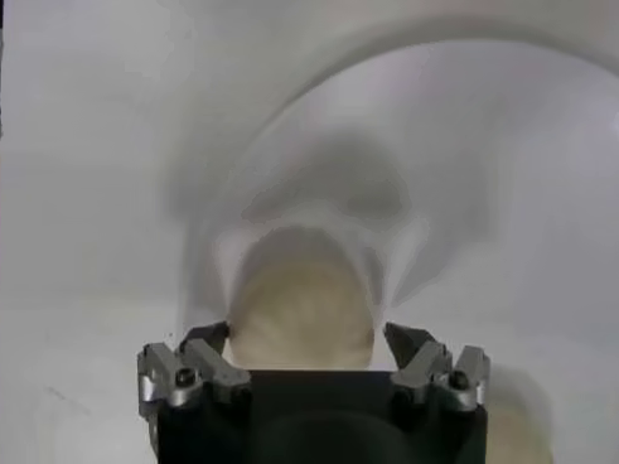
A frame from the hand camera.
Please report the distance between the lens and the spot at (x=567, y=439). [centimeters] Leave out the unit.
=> 26
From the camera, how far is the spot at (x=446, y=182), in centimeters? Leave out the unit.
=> 24
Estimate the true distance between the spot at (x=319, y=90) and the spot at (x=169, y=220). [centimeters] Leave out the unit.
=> 11
